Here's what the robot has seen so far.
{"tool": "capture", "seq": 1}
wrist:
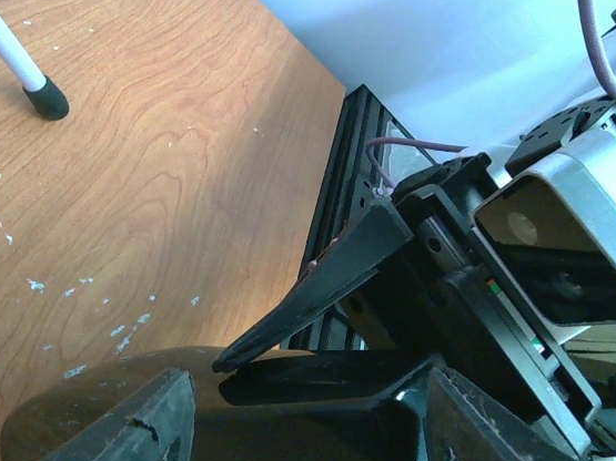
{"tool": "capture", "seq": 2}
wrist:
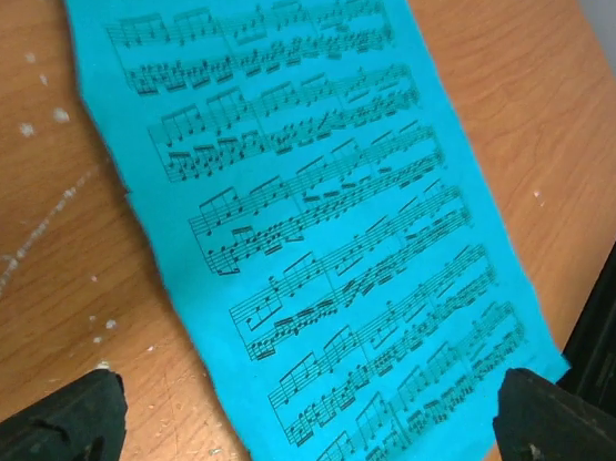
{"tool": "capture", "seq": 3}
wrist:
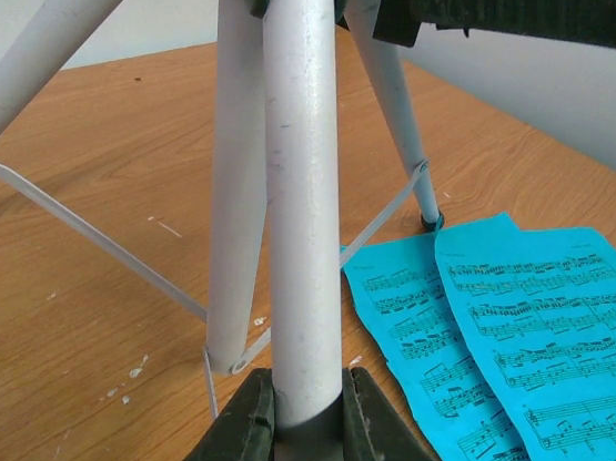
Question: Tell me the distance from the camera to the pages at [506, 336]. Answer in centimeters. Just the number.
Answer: 31.2

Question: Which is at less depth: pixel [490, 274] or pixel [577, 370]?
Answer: pixel [577, 370]

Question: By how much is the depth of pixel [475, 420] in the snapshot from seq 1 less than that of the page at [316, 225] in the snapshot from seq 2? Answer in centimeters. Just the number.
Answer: 13.7

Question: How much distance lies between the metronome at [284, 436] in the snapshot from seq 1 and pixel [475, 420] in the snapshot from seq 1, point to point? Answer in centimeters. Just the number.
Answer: 5.5

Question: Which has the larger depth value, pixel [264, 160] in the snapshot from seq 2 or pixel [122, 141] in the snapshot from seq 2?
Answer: pixel [264, 160] in the snapshot from seq 2

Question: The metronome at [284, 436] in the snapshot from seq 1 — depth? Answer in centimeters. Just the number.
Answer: 10.7

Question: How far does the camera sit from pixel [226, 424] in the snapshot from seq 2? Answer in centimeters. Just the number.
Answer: 16.6

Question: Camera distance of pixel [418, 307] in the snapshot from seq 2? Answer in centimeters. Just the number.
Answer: 23.1

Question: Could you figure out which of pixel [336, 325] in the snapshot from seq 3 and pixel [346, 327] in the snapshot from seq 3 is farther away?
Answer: pixel [346, 327] in the snapshot from seq 3

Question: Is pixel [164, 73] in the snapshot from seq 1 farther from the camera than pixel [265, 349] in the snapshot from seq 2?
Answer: Yes.

